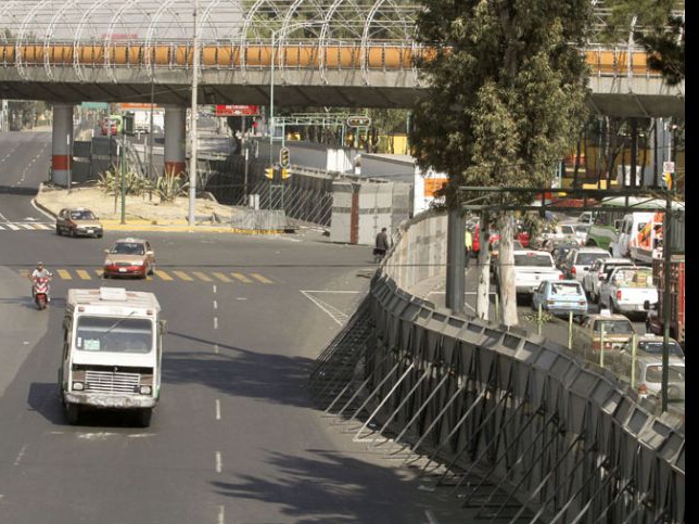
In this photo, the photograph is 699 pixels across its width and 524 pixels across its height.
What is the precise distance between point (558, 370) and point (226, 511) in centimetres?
617

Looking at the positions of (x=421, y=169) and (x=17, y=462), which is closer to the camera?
(x=17, y=462)

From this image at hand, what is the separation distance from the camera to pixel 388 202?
73.8m

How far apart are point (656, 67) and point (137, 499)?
11948mm

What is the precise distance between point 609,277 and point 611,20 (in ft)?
77.7

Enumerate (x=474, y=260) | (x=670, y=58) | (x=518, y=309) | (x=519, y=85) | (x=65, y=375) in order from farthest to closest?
1. (x=474, y=260)
2. (x=518, y=309)
3. (x=519, y=85)
4. (x=65, y=375)
5. (x=670, y=58)

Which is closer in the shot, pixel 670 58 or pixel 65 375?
pixel 670 58

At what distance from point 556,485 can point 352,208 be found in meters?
51.2

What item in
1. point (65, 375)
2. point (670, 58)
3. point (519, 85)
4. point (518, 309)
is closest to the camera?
point (670, 58)

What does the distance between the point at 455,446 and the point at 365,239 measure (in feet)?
149

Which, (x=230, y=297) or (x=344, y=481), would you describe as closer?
(x=344, y=481)

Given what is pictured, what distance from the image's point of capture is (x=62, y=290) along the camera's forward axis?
52.3 m

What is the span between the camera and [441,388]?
30992 millimetres

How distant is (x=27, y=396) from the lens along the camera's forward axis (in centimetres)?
3395

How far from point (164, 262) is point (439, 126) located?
2638 cm

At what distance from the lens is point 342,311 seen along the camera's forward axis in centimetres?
5122

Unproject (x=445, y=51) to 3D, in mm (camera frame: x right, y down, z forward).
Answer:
(2579, -5655, 38217)

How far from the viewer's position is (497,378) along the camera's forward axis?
90.6 ft

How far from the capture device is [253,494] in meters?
25.8

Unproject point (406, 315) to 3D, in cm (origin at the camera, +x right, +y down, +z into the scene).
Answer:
(134, 125, 3348)

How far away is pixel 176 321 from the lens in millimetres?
46629

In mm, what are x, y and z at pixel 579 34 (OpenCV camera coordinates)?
(6084, -6041, 37755)

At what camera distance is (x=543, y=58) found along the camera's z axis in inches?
1447
